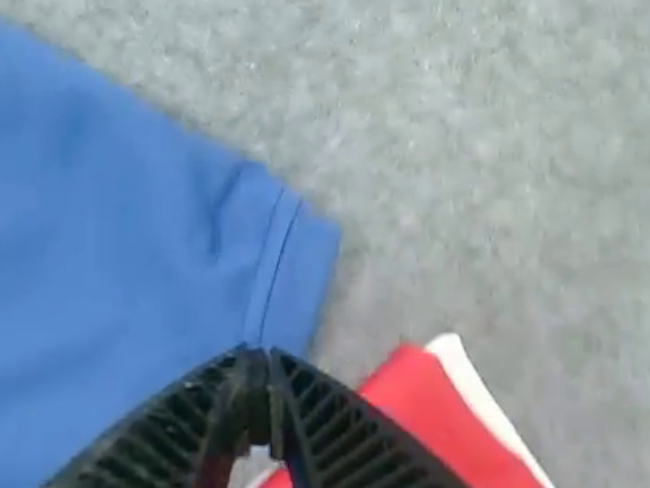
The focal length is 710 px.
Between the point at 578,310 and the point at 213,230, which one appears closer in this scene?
the point at 213,230

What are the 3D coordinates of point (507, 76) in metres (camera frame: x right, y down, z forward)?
(0.068, -0.062, 0.271)

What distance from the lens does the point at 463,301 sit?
0.270 metres

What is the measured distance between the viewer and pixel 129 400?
233 millimetres

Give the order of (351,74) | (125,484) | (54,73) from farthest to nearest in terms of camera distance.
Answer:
(351,74)
(54,73)
(125,484)

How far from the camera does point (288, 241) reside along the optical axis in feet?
0.811

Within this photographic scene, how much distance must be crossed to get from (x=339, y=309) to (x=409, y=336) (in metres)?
0.030

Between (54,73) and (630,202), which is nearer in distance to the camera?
(54,73)

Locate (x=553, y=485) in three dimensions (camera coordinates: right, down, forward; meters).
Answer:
(0.092, 0.097, 0.286)

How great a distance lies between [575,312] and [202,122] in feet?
0.535

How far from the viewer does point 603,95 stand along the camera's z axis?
0.932 feet

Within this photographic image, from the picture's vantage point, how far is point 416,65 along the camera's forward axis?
26.0cm

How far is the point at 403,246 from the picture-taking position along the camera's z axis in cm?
26.1

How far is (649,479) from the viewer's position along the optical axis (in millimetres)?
301

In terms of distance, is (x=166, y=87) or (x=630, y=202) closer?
(x=166, y=87)

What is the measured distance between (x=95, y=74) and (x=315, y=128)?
0.242ft

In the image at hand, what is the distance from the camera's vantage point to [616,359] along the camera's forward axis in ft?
0.960

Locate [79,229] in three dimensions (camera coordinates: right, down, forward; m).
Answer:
(-0.078, -0.005, 0.226)

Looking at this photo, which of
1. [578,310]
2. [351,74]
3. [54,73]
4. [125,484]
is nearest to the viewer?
[125,484]

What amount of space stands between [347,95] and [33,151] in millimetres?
105

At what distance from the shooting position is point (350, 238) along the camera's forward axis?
25.5cm

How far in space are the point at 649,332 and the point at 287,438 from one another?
22.7cm
